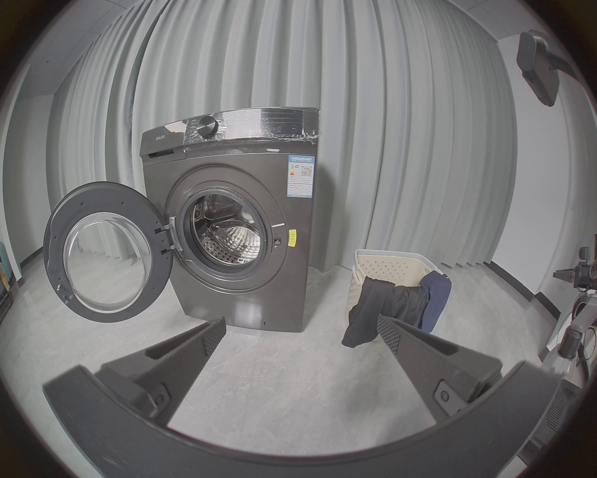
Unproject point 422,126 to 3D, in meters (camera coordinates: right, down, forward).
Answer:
(0.810, -0.727, 0.757)

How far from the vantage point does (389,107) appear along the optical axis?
0.736 m

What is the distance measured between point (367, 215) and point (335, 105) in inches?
26.69

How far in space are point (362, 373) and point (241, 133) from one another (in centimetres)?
90.5

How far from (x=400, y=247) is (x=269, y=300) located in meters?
1.032

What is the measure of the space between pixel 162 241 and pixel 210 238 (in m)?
0.294

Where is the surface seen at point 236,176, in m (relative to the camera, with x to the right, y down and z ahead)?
(-0.175, -0.173, 0.421)

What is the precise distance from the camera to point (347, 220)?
1072mm

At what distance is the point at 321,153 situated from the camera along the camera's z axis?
0.889m

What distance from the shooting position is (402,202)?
3.291ft

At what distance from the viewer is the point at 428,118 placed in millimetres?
714

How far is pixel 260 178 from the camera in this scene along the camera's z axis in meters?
0.414

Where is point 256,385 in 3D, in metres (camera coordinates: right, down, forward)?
(-0.150, 0.535, 0.449)

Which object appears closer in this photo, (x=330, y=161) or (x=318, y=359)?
(x=318, y=359)

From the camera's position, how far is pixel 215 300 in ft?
1.978

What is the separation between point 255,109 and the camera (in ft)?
1.127

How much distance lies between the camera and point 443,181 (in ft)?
2.849

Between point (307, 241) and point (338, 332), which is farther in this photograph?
point (338, 332)

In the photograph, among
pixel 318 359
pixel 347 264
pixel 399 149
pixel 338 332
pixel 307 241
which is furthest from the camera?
pixel 347 264

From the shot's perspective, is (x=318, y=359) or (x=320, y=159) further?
(x=320, y=159)

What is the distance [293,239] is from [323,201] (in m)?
0.570

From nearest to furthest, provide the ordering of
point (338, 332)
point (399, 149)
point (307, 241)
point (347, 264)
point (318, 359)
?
1. point (307, 241)
2. point (318, 359)
3. point (338, 332)
4. point (399, 149)
5. point (347, 264)

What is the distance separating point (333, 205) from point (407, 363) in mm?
931
